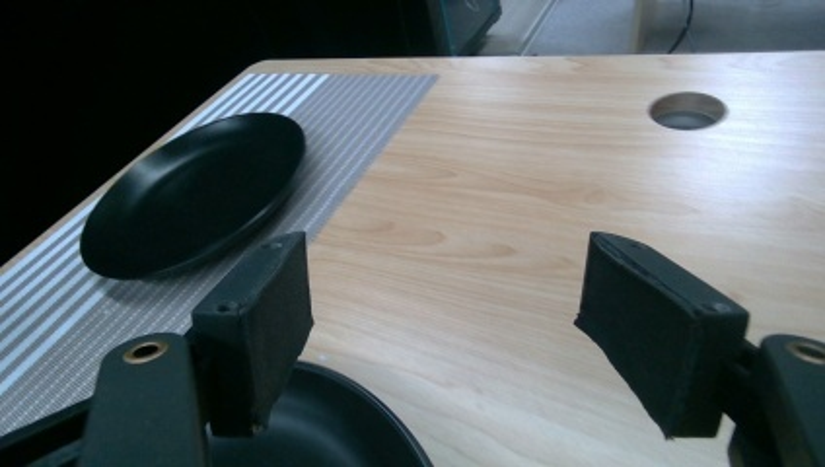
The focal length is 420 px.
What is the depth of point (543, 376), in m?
0.212
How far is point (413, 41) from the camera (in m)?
1.092
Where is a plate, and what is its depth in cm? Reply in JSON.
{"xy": [199, 193], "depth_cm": 40.6}
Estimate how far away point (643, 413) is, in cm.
19.0
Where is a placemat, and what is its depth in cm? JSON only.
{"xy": [72, 312], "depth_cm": 33.8}
